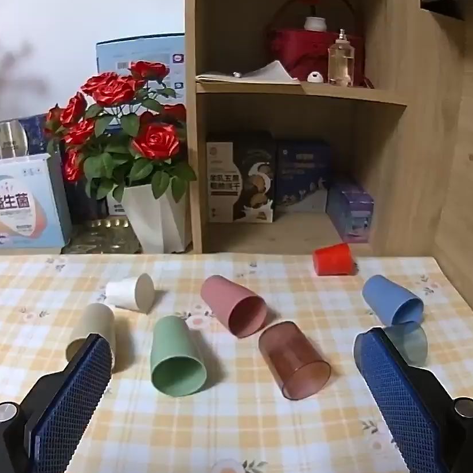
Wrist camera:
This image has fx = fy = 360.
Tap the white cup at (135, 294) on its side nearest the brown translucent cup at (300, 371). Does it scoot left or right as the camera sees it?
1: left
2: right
1
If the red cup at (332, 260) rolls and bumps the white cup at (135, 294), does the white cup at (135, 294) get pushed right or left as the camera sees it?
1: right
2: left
2
